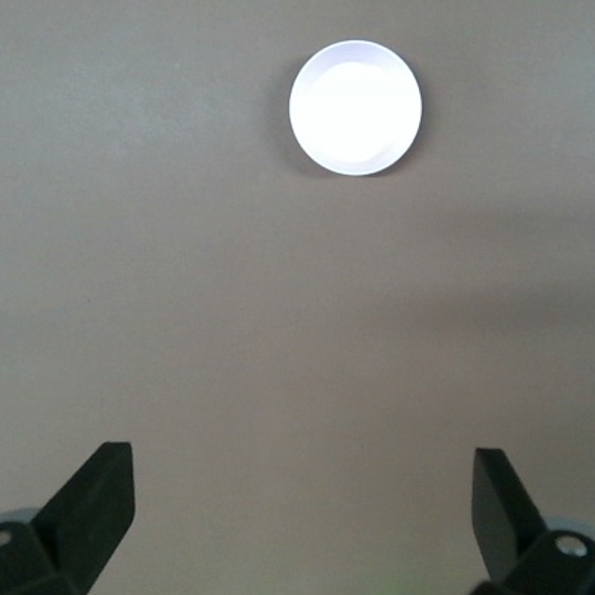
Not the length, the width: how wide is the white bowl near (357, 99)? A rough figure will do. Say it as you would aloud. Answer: thirteen centimetres
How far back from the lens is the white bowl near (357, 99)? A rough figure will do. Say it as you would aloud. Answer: fifty-seven centimetres
